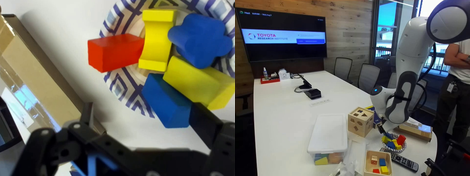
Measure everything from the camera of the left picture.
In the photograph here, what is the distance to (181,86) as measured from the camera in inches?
7.08

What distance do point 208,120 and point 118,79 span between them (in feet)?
0.39

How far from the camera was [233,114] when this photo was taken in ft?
0.73

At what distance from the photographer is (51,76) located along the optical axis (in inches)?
9.35

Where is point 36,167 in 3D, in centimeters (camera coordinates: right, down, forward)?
(-3.7, 3.6, 7.8)

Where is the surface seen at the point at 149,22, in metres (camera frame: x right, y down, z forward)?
(0.031, -0.066, 0.183)

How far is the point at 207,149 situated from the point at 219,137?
0.576ft

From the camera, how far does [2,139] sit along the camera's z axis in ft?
6.80

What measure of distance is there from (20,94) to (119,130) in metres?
0.17

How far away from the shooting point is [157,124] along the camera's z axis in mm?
269

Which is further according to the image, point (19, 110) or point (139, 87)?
point (19, 110)

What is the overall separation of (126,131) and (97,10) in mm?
189

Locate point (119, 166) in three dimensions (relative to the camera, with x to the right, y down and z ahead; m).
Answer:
(0.001, 0.034, 0.077)

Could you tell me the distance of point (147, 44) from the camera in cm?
19.4

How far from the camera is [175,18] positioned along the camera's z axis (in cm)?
17.7

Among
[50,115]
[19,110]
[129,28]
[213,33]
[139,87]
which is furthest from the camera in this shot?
[19,110]

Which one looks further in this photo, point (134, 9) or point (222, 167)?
point (134, 9)

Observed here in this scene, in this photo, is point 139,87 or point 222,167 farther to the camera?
point 139,87

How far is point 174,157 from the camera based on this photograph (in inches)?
3.65

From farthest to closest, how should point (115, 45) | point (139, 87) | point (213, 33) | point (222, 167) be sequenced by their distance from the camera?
1. point (139, 87)
2. point (115, 45)
3. point (213, 33)
4. point (222, 167)

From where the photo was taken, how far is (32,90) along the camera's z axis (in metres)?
0.25

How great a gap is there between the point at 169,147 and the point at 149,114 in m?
0.09

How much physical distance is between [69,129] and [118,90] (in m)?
0.13
